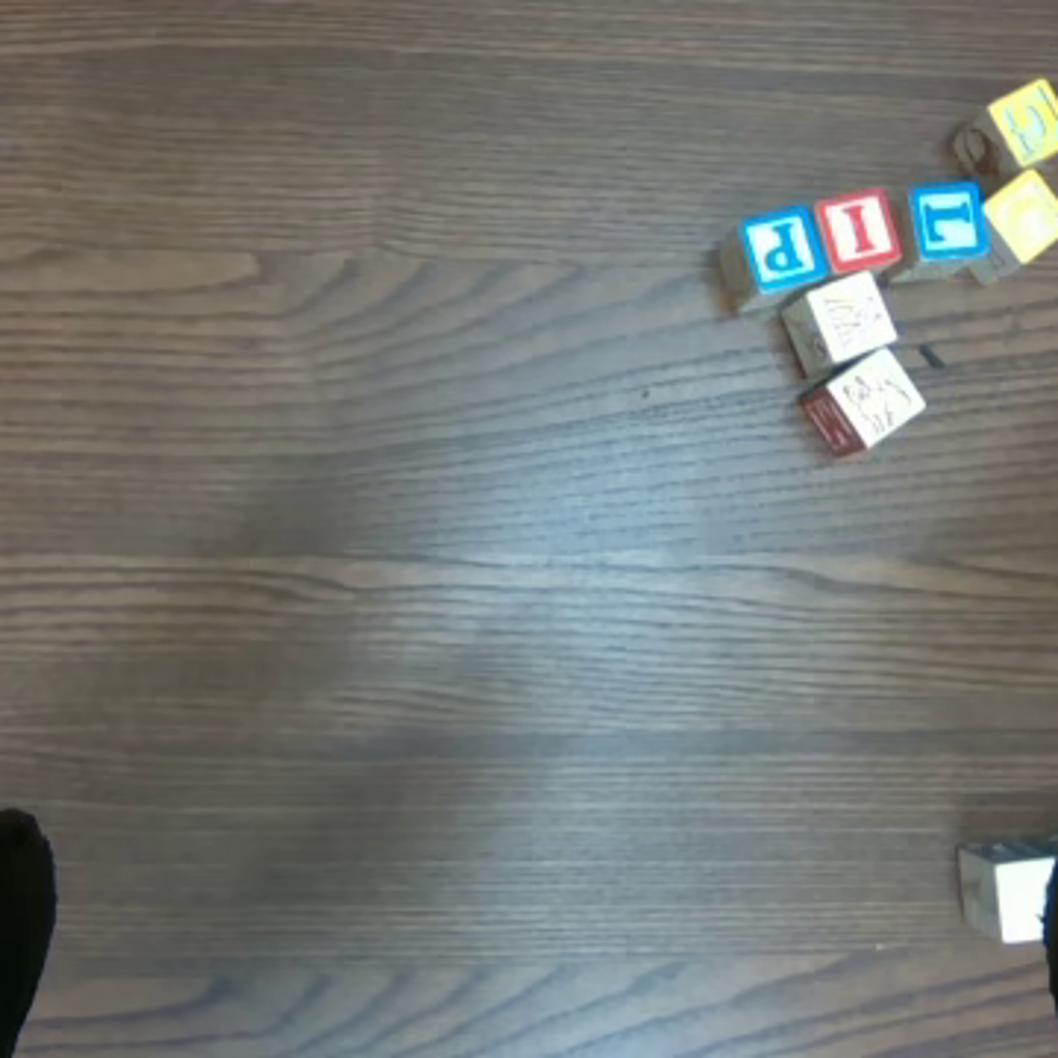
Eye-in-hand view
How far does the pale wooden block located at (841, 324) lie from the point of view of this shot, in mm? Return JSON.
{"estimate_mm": 377}
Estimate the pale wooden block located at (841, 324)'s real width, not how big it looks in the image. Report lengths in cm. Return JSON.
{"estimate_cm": 3.7}
